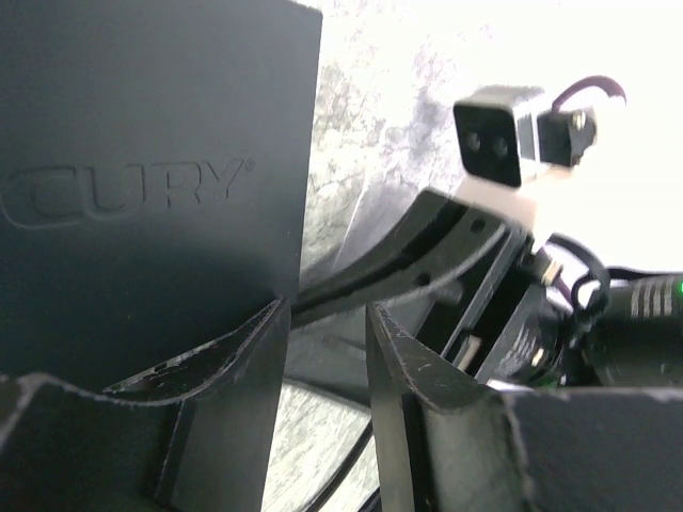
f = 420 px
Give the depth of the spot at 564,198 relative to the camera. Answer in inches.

7 inches

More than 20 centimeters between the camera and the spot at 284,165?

no

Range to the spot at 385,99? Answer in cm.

21 centimeters

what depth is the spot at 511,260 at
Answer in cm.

18 centimeters

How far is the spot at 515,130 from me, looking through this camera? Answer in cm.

17 centimeters

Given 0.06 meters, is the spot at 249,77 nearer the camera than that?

no

